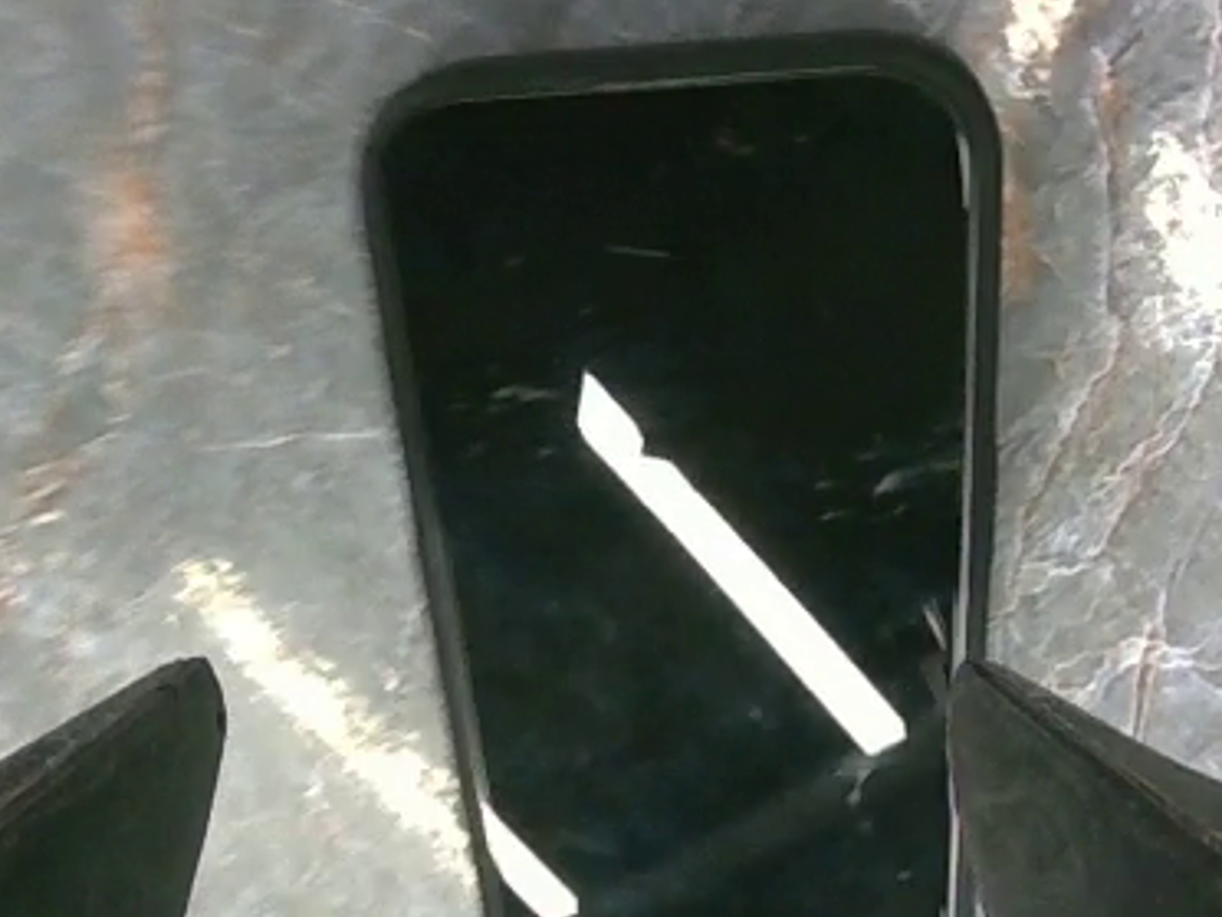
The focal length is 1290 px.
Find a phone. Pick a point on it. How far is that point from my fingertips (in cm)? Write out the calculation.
Where the fingertips would meet: at (582, 689), depth ≈ 14.9 cm
Phone: at (688, 277), depth ≈ 15.4 cm
Forward = object depth − fingertip depth = 15.4 − 14.9 = 0.5 cm
Right of the fingertips ≈ 1.3 cm
Down from the fingertips ≈ -4.8 cm
Total distance = √(forward² + right² + down²) = √(0.5² + 1.3² + (-4.8)²) = 5.0 cm
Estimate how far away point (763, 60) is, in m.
0.144
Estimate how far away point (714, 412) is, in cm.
16.1
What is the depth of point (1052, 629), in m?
0.175
